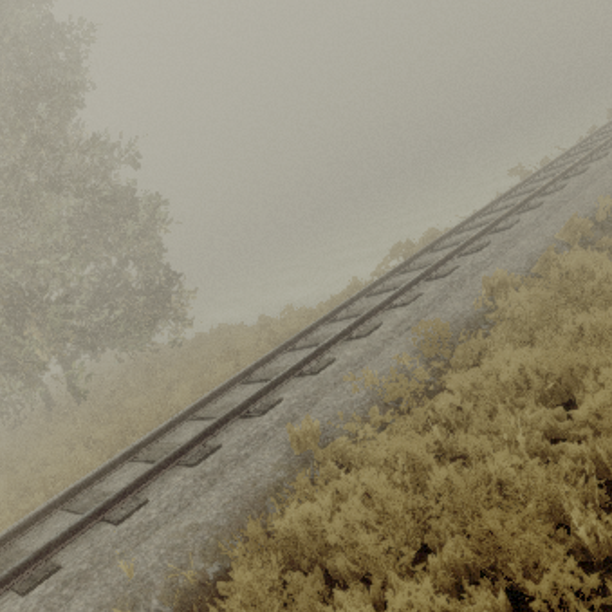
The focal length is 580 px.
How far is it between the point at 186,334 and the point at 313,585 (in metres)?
24.7

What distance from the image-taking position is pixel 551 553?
4.04m

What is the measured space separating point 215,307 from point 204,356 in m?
17.3

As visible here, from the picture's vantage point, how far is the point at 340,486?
6048 mm

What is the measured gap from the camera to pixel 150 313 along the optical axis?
61.0 feet

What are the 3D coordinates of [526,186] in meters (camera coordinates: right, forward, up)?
(6.37, 19.75, 3.32)

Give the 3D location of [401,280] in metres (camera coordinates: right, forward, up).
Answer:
(2.03, 13.85, 0.45)

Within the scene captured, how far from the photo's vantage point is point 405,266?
1511 centimetres

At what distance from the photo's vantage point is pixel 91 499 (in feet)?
26.2

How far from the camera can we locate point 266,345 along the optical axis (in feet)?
47.3

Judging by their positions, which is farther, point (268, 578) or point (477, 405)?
point (477, 405)

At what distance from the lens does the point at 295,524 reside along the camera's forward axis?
5384 mm

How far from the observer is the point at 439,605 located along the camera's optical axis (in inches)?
162

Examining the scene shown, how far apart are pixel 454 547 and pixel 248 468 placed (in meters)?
3.19

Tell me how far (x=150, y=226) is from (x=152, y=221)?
197 mm

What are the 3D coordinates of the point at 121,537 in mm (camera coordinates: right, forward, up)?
(-2241, 6469, -2825)

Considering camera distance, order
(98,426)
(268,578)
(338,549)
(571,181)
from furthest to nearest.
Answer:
1. (571,181)
2. (98,426)
3. (338,549)
4. (268,578)

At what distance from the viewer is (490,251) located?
522 inches

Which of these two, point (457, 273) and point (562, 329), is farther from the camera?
point (457, 273)

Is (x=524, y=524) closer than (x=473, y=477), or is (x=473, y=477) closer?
(x=524, y=524)

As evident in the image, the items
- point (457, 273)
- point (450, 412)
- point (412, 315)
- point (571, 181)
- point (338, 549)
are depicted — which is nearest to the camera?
point (338, 549)

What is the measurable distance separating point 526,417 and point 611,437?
95 cm
